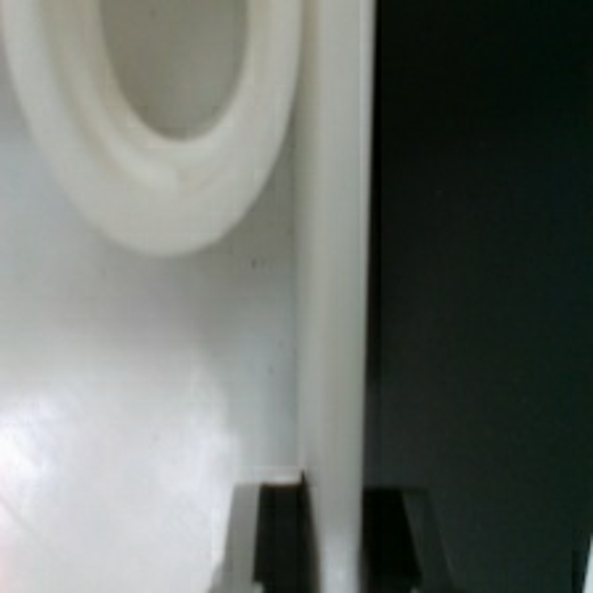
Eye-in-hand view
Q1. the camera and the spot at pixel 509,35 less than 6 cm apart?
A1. No

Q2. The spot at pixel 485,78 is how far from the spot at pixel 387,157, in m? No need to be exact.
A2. 0.02 m

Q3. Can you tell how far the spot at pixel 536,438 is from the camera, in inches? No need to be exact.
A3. 4 in

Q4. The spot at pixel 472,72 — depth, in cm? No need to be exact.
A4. 9 cm

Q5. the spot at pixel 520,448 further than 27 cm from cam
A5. No

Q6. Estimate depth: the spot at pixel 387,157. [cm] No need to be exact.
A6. 9 cm

